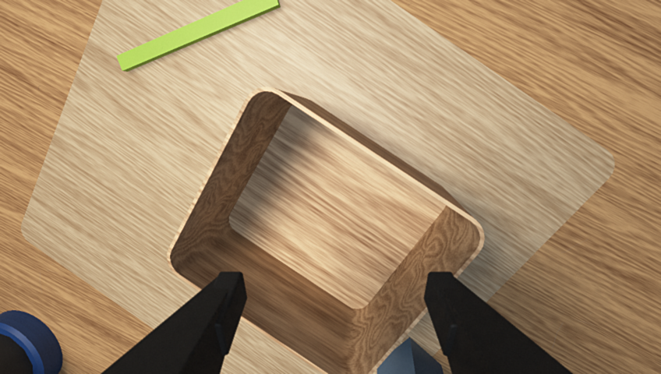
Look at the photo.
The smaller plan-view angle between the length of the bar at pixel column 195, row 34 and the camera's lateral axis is 17°.
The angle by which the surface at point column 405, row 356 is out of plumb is 0°.
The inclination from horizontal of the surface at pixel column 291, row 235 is 0°.
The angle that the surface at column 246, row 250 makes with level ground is 90°.
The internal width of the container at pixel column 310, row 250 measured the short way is 123mm.
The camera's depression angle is 75°.
